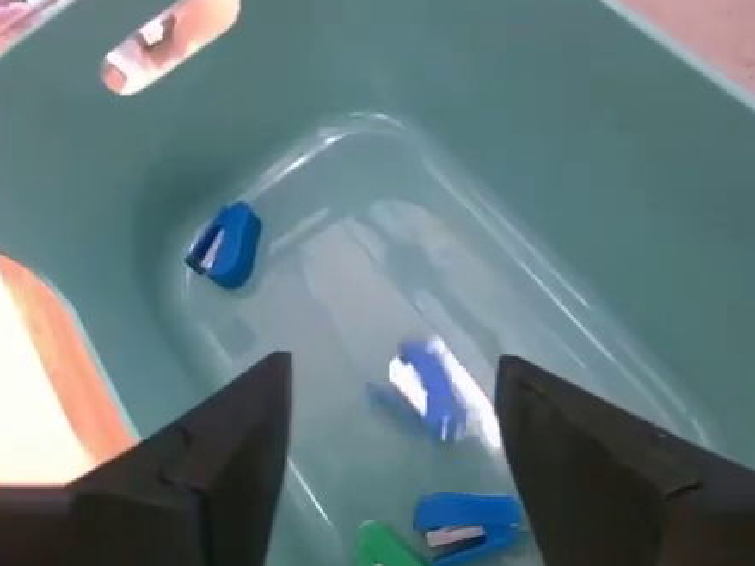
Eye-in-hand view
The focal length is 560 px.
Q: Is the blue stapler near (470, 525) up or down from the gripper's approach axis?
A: down
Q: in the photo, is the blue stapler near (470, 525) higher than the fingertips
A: no
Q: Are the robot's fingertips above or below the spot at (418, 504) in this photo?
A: above
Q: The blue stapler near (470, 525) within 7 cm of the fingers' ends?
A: no
